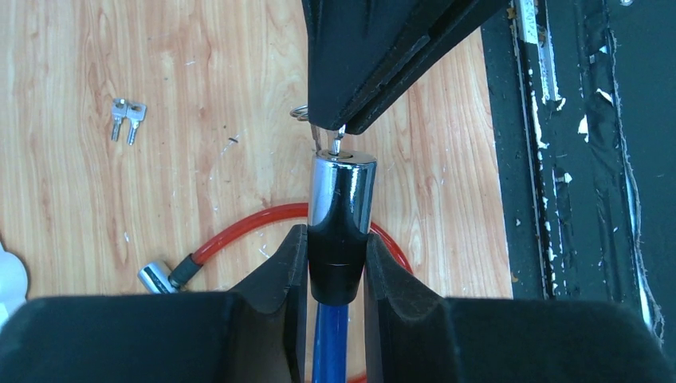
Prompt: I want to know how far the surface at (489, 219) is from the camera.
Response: 0.287 m.

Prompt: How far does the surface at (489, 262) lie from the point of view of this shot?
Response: 0.285 m.

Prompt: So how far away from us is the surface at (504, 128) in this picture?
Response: 0.292 m.

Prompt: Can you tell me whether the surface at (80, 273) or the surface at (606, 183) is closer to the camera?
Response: The surface at (606, 183).

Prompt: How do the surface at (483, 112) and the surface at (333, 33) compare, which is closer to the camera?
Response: The surface at (333, 33).

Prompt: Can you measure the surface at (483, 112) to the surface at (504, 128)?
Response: 0.023 m.

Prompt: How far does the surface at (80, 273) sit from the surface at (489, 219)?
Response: 0.393 m.

